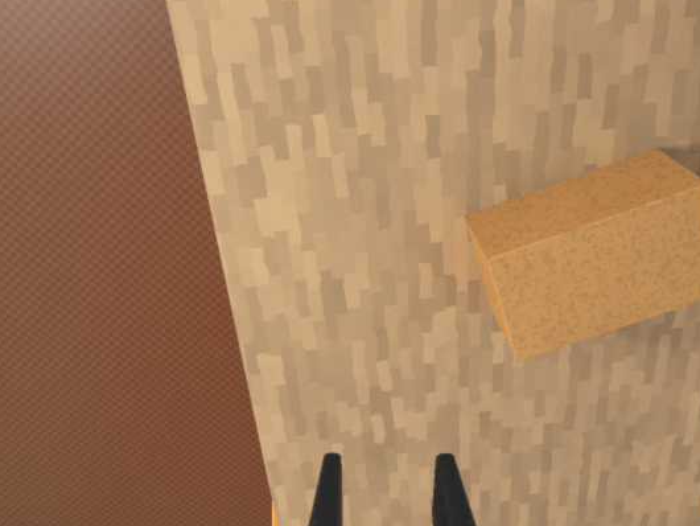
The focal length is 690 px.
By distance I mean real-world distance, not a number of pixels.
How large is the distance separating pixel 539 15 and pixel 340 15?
113 millimetres

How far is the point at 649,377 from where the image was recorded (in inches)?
20.49

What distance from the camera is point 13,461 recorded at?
4.916 feet

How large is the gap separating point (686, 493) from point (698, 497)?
13 mm

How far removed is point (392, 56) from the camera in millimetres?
396

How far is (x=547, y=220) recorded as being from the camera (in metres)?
0.404

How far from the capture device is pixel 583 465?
55.9 centimetres

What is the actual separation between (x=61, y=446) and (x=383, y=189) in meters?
1.317

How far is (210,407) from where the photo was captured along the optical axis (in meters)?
1.469

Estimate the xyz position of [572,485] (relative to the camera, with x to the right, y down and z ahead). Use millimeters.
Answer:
(187, 187, 569)

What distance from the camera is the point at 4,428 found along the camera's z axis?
145.5 cm

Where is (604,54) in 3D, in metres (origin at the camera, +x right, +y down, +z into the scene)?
(0.149, -0.122, 0.404)

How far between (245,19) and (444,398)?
0.301m

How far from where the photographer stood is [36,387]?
1412 millimetres

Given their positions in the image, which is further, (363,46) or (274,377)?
(274,377)

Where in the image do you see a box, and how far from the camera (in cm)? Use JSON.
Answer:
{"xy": [596, 253], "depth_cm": 39.3}
